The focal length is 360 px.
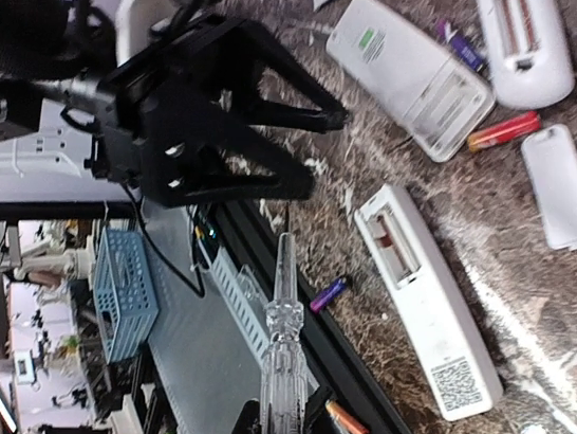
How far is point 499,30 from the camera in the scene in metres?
0.154

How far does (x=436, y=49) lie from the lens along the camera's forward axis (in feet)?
0.617

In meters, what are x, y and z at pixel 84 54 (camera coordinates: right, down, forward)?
(-0.105, -0.085, 0.155)

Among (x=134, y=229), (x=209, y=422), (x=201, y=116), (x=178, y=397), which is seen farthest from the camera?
(x=134, y=229)

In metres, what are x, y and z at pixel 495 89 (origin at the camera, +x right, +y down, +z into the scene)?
(0.111, -0.069, 0.165)

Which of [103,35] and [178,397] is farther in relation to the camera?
[178,397]

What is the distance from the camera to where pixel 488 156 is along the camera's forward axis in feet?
0.600

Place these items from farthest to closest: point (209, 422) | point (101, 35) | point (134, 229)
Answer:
point (134, 229) > point (209, 422) > point (101, 35)

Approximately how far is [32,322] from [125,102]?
3.732 m

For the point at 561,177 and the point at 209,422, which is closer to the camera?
the point at 561,177

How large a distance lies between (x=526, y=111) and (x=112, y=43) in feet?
0.733

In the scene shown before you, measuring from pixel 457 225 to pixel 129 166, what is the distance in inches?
7.22

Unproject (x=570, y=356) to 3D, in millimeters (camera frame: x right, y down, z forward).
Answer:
(147, 70, 139)

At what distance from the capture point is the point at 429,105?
0.647 ft

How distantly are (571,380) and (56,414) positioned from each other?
3907 millimetres

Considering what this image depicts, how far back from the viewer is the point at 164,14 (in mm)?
144

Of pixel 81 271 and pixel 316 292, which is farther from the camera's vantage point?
pixel 81 271

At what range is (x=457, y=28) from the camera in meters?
0.191

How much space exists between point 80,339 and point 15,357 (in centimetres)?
73.2

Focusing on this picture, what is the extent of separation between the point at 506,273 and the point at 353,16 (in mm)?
203

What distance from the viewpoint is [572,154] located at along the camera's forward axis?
14.1cm

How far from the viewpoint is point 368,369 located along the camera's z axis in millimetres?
251

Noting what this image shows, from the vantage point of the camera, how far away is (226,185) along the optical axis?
0.556 ft
